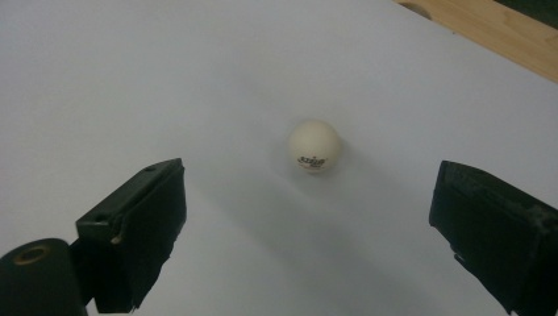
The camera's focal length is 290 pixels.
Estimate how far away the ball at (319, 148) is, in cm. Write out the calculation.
True span ≈ 3.8 cm
Edge pixels: (291, 134), (338, 158)
Span in pixels = √((338 − 291)² + (158 − 134)²) = 53 px
Depth = focal length × true span ÷ span in pixels = 290 × 3.8 ÷ 53 = 20.8 cm
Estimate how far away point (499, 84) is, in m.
0.264
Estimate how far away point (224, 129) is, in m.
0.245
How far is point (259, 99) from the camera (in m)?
0.257
